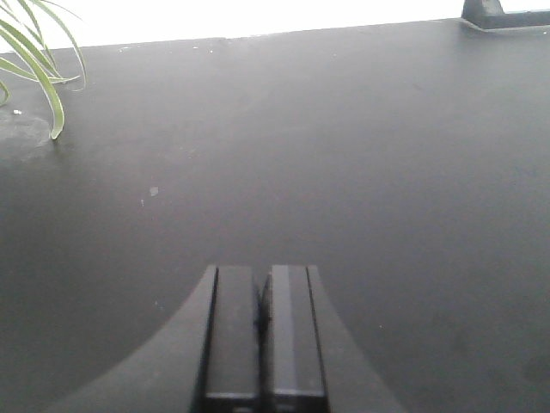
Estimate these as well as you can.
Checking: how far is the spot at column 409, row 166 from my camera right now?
Approx. 39.7 cm.

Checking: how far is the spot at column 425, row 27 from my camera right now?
Approx. 74.3 cm.

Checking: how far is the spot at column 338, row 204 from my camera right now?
Approx. 35.7 cm.

